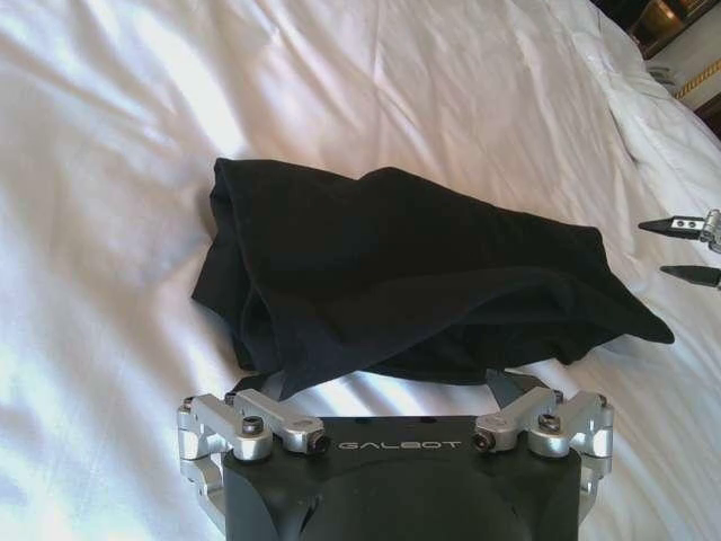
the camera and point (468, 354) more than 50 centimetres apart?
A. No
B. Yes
A. No
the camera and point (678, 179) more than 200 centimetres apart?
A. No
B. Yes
A. No
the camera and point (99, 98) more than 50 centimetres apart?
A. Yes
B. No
B. No
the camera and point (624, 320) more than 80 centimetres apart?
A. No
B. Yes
A. No
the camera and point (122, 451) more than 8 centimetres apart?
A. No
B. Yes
B. Yes
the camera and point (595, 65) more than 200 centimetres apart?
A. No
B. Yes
A. No
